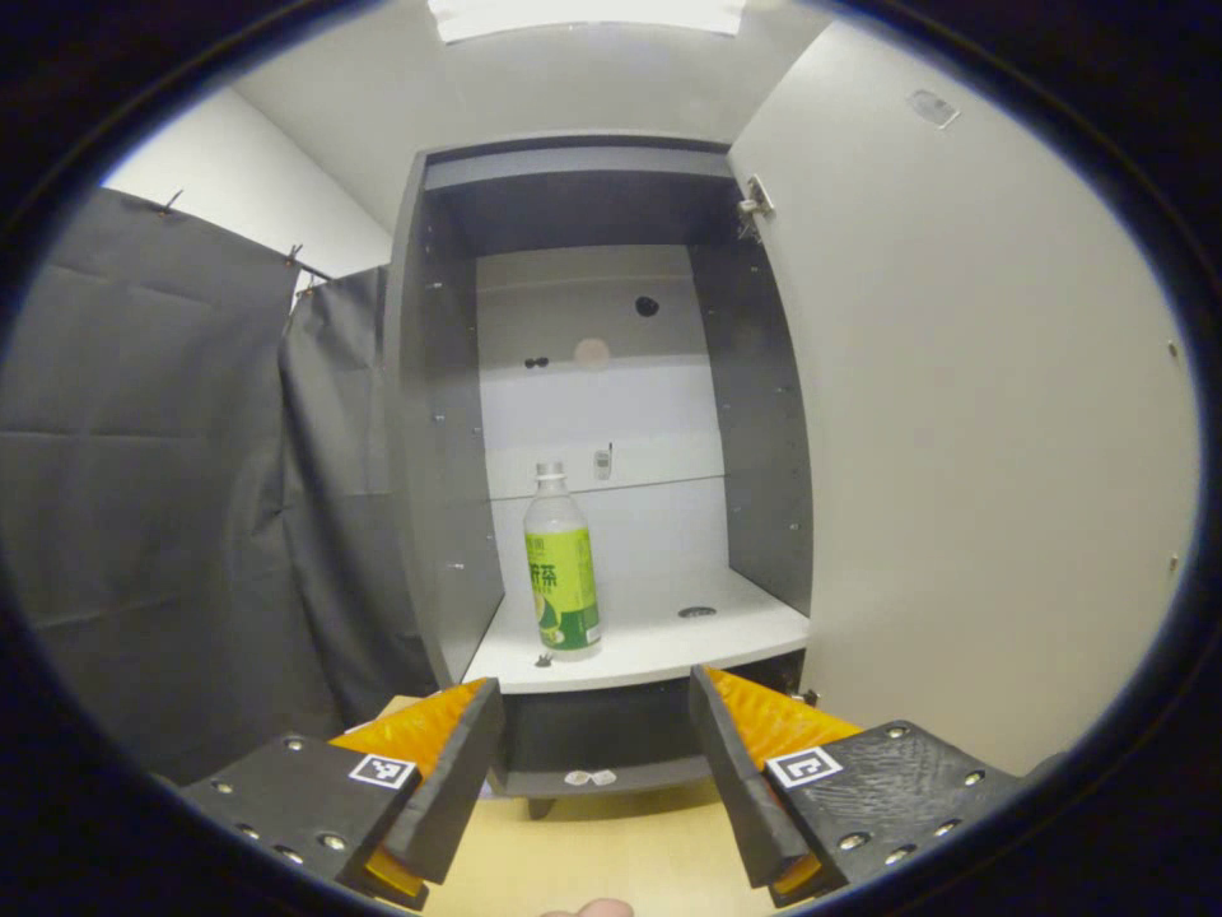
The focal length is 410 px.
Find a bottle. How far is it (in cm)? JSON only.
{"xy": [556, 526], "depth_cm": 36.1}
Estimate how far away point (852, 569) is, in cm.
28.0
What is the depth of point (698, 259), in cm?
55.9
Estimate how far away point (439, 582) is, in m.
0.33
